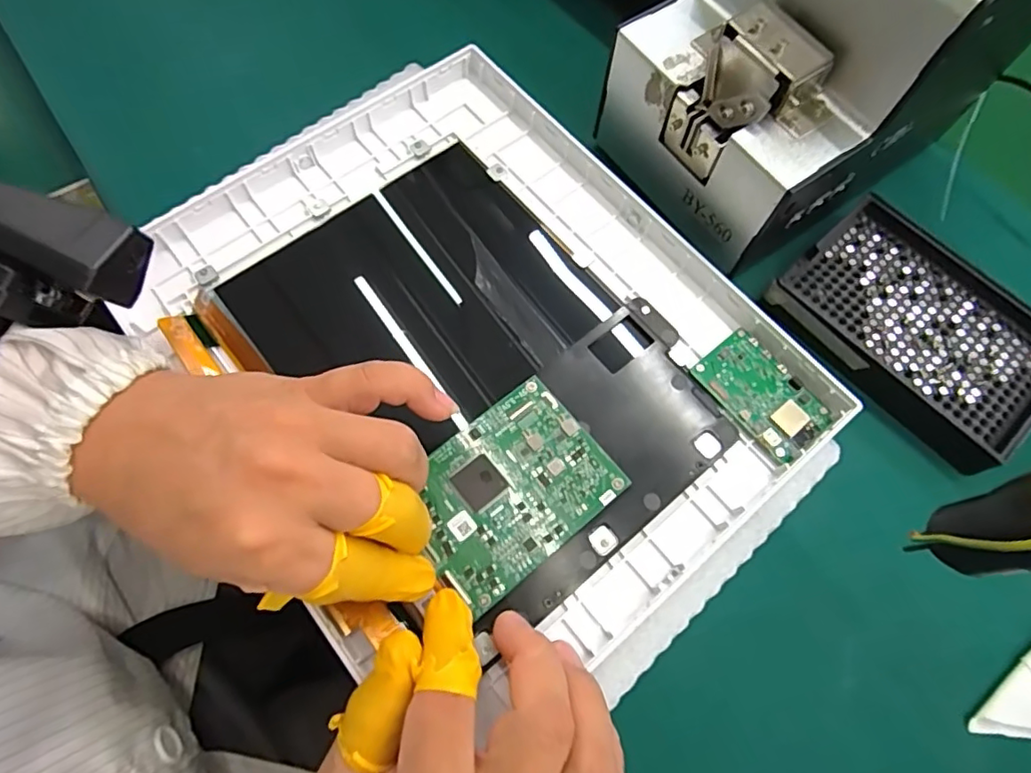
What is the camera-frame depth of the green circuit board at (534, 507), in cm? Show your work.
Edge pixels: (437, 573), (591, 435)
Physical size across the view ≈ 9.4 cm
Apparent size = √((591 - 437)² + (573 - 435)²) = 207 px
Focal length ≈ 570 px
Depth = focal length · physical size / apparent size = 570 · 9.4 / 207 = 25.9 cm
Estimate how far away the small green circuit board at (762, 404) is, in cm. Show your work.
Edge pixels: (714, 348), (811, 446)
Physical size across the view ≈ 6.9 cm
Apparent size = √((811 - 714)² + (446 - 348)²) = 138 px
Depth = focal length · physical size / apparent size = 570 · 6.9 / 138 = 28.5 cm
